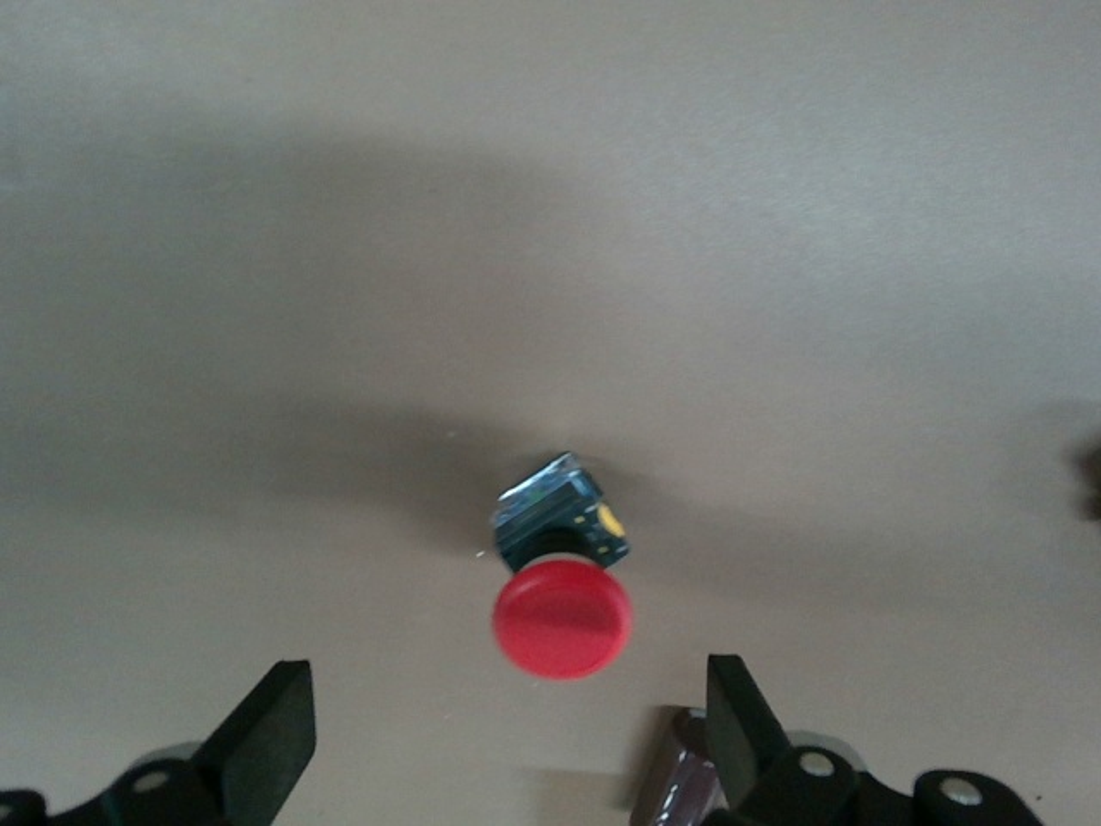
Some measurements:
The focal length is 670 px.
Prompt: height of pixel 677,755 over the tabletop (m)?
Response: It's 0.016 m up.

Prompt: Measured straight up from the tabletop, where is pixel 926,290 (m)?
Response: It's 0.000 m up.

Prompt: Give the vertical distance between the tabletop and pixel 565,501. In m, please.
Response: It's 0.030 m up.

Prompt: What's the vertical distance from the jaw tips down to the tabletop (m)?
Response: The tips are 0.094 m up.

